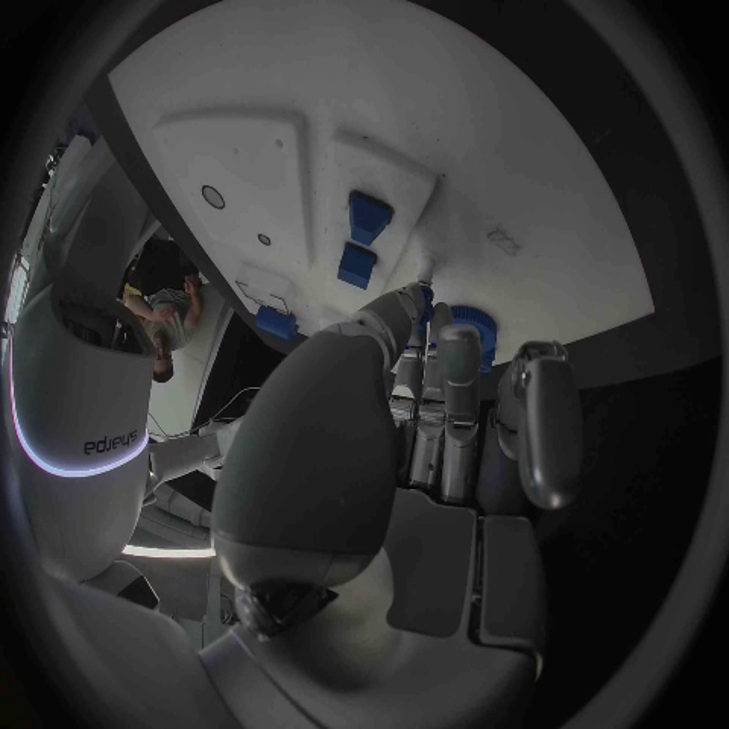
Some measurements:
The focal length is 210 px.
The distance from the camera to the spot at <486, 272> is 4 inches.
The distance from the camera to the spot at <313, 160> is 3 inches.
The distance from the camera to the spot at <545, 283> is 4 inches.
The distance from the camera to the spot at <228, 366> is 64 inches.
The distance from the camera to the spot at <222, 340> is 63 inches.
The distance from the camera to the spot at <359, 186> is 3 inches.
